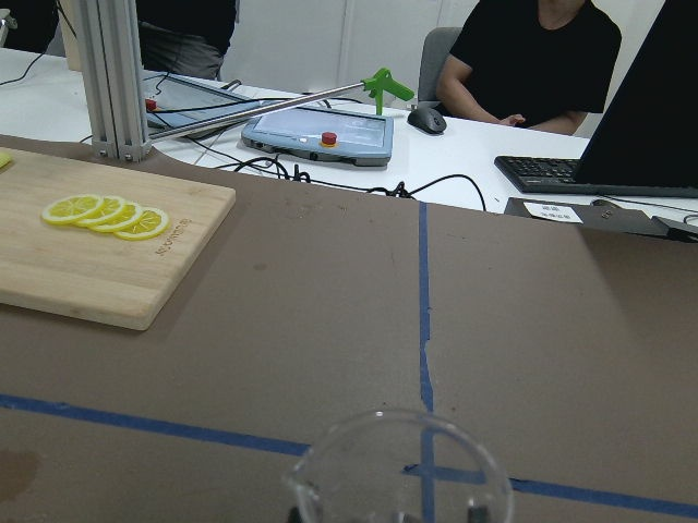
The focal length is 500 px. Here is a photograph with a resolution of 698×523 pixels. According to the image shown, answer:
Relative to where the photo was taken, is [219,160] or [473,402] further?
[219,160]

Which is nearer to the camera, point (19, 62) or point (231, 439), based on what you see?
point (231, 439)

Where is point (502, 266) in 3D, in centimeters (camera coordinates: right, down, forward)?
(17.3, 0.8, 57.5)

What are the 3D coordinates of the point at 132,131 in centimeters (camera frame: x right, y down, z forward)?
(-27.1, -16.0, 62.8)

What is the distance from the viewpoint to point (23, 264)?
1.470 ft

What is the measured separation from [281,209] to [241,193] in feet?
0.204

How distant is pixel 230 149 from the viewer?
0.969 m

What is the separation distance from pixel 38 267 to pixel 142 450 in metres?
0.213

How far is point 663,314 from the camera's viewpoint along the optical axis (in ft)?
1.771

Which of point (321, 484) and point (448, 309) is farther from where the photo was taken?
point (448, 309)

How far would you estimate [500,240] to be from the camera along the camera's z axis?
62.2cm

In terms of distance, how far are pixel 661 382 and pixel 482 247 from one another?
230 millimetres

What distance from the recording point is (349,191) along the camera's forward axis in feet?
2.216

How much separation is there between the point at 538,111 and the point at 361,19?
112.3cm

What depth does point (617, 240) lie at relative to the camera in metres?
0.660

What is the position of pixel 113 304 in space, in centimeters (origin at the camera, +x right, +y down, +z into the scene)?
(-19.8, 3.8, 42.2)

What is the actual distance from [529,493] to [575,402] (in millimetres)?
106

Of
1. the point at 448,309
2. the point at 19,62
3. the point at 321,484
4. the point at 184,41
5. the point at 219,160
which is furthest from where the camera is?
the point at 184,41

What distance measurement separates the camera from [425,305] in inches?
19.73

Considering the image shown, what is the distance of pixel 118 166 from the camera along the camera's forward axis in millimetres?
629

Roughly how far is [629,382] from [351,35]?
2253mm

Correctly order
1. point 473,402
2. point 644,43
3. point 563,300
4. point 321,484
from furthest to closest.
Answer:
point 644,43 > point 563,300 > point 473,402 > point 321,484

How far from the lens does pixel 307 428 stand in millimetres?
368
